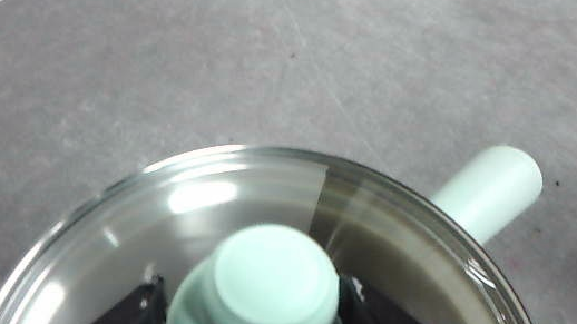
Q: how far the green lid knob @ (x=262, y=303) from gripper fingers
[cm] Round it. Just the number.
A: 3
